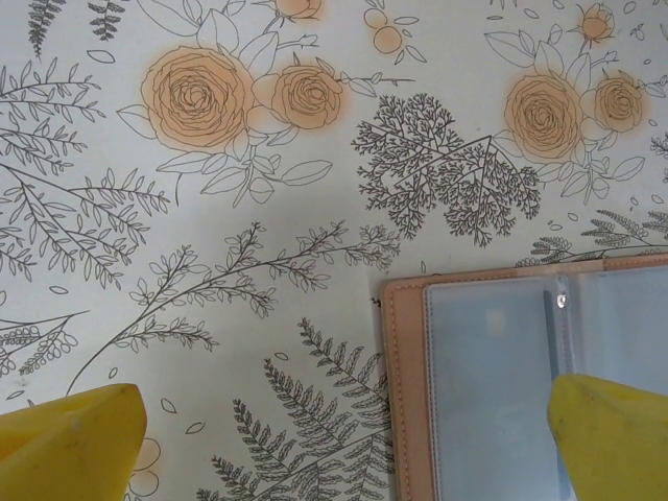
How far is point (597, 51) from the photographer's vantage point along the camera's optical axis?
18.9cm

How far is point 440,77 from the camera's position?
0.172 metres

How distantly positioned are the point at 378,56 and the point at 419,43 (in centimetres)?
2.0

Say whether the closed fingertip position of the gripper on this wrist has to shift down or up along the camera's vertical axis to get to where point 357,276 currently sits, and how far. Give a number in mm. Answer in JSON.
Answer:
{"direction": "up", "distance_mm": 25}

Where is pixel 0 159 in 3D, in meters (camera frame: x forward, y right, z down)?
(0.137, -0.115, -0.031)

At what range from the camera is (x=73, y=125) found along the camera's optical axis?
14.2 centimetres

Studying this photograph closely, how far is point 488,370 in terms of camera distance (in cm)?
16.7

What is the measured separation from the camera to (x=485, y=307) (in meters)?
0.167

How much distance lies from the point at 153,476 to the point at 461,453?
0.383 feet

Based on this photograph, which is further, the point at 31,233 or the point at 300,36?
the point at 300,36

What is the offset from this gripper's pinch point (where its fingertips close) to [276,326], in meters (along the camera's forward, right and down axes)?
(0.059, -0.025, -0.006)

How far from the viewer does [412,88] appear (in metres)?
0.169

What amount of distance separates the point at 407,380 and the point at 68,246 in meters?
0.133

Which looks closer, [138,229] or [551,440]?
[138,229]

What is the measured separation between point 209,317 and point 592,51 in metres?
0.208

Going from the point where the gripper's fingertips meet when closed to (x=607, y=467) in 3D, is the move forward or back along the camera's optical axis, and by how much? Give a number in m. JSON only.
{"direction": "back", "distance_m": 0.019}

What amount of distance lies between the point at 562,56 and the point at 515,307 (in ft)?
0.385

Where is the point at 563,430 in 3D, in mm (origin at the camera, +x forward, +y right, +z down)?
(89, 50, 40)

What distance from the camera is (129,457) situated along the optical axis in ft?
0.295

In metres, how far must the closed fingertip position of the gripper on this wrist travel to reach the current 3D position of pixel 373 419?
0.072

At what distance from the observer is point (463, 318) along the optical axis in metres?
0.164

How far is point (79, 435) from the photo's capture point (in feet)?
0.242

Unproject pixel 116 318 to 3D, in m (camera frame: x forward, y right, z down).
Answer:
(0.142, -0.078, 0.024)

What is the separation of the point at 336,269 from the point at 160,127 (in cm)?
8.4
